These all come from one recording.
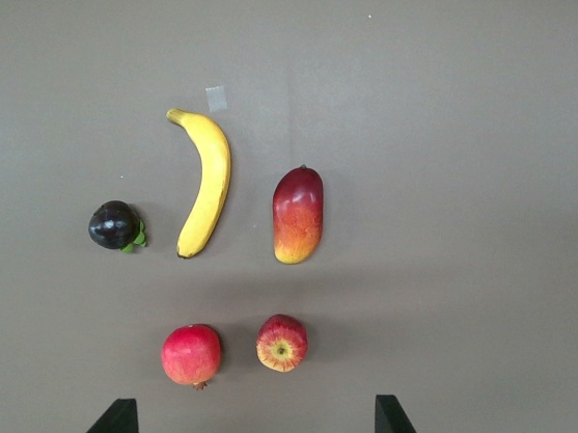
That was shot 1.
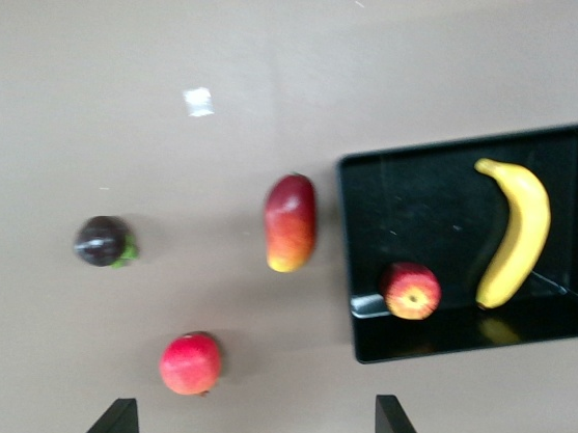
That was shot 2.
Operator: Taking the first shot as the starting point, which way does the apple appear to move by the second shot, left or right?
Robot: right
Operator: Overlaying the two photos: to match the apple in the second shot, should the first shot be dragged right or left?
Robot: right
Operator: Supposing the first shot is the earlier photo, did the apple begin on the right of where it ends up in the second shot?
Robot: no
